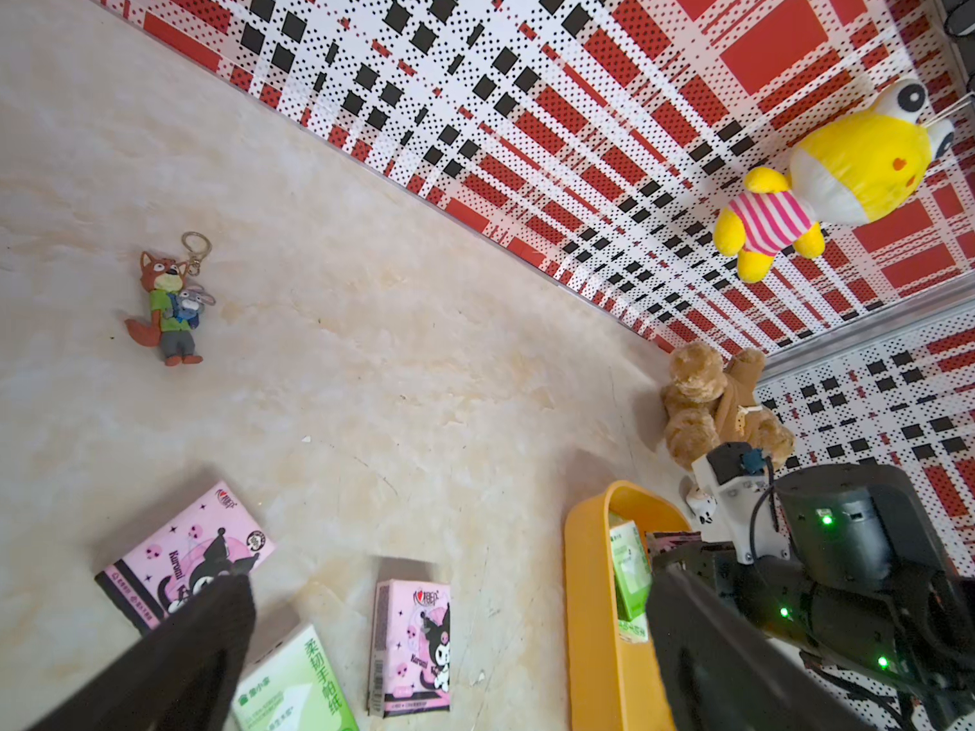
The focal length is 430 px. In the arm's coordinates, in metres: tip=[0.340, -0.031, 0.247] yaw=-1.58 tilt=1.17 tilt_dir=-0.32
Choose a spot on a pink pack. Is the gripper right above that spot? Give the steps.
Pink pack: pixel (213, 538)
Where the gripper would land: (214, 638)
Error right in the image ≈ -0.018 m
Error up in the image ≈ 0.046 m
Image right, in the arm's axes = (cos(yaw), sin(yaw)) = (cos(-1.58), sin(-1.58)) = (-0.009, -1.000)
Image up, in the arm's axes = (-sin(yaw), cos(yaw)) = (1.000, -0.009)
Move = error right × image right + error up × image up = -0.018 × (-0.009, -1.000) + 0.046 × (1.000, -0.009) = (0.046, 0.018) m
Goal = tip + move = (0.340, -0.031) + (0.046, 0.018) = (0.386, -0.013) m
Distance to move = √(0.046² + 0.018²) = 0.049 m
Lined up (within 0.02 m)? 0.049 ≥ 0.02, so no
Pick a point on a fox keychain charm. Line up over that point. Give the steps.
Fox keychain charm: pixel (175, 300)
Where the gripper would land: (214, 638)
Error right in the image ≈ -0.083 m
Error up in the image ≈ 0.185 m
Image right, in the arm's axes = (cos(yaw), sin(yaw)) = (cos(-1.58), sin(-1.58)) = (-0.009, -1.000)
Image up, in the arm's axes = (-sin(yaw), cos(yaw)) = (1.000, -0.009)
Move = error right × image right + error up × image up = -0.083 × (-0.009, -1.000) + 0.185 × (1.000, -0.009) = (0.186, 0.081) m
Goal = tip + move = (0.340, -0.031) + (0.186, 0.081) = (0.526, 0.050) m
Distance to move = √(0.186² + 0.081²) = 0.203 m
Lined up before moving (within 0.02 m)? 0.203 ≥ 0.02, so no
